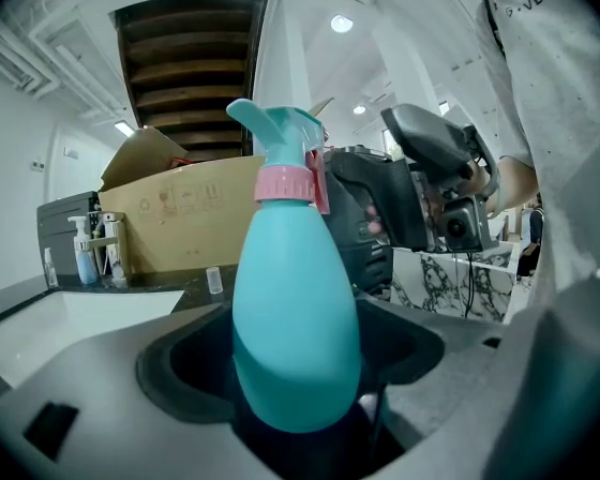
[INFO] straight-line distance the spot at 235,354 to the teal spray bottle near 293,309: 4.3 centimeters.
